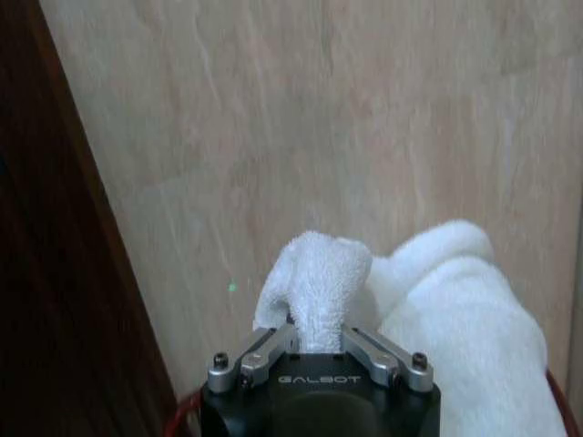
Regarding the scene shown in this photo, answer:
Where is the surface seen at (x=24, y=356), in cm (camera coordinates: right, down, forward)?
(-45.2, 16.7, 48.6)

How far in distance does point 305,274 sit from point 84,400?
545 millimetres

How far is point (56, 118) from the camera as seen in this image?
27.0cm

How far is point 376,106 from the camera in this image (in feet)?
0.965

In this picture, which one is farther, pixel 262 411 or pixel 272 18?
pixel 272 18

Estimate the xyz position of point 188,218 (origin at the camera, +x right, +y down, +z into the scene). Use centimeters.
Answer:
(-11.6, -0.5, 31.9)

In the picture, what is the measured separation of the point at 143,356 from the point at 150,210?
13.2cm

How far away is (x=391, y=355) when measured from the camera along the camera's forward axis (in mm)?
133

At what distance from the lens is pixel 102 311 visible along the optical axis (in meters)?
0.319

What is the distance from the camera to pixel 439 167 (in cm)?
31.1

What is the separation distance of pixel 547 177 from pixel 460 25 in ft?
0.532

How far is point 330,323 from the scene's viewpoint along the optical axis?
0.162 metres

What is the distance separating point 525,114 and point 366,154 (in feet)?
0.543

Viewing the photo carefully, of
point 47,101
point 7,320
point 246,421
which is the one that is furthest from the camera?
point 7,320

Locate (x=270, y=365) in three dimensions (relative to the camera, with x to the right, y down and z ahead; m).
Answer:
(-0.011, 0.049, 0.136)

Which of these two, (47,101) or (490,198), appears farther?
(490,198)

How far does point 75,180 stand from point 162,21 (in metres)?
0.145

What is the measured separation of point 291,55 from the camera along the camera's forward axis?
28.1cm

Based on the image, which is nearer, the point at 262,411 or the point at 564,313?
the point at 262,411

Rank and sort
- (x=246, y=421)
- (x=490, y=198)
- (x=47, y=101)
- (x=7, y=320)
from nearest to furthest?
1. (x=246, y=421)
2. (x=47, y=101)
3. (x=490, y=198)
4. (x=7, y=320)

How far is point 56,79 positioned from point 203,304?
220 mm

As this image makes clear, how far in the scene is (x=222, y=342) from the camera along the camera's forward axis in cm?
36.0

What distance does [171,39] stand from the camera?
27.4cm
